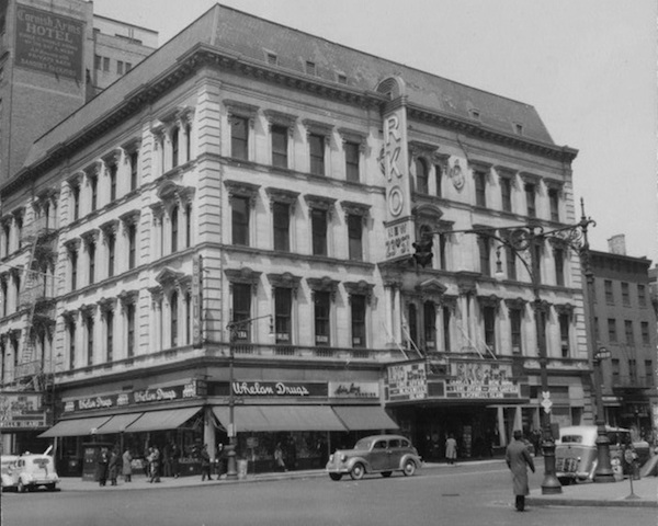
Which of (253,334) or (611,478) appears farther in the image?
(253,334)

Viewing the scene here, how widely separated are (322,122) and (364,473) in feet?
65.8

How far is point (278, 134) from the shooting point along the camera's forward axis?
4641 centimetres

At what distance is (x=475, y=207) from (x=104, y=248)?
22.2 meters

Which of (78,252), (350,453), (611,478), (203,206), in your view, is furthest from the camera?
(78,252)

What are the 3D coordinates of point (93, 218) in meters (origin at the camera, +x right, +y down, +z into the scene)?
(-13.92, -2.63, 52.59)

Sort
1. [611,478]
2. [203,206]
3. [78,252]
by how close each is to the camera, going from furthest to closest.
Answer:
[78,252], [203,206], [611,478]

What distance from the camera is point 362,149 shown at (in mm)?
49406

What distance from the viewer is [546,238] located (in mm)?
57188

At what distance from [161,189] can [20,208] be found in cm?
2100

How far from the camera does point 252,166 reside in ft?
146

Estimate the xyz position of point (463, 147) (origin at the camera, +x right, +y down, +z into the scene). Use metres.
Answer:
(8.20, -7.06, 54.22)

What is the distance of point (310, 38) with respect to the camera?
5109 centimetres

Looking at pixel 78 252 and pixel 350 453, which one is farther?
pixel 78 252

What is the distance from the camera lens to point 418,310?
162 ft

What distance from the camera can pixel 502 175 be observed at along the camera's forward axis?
5647cm

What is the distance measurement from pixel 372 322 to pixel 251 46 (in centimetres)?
1603

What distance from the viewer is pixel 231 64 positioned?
44.2 metres

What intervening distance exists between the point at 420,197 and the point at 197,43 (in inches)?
619

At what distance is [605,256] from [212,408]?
4196cm

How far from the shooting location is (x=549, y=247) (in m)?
58.3

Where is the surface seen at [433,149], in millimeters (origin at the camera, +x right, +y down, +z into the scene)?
(6151, -6666, 52188)
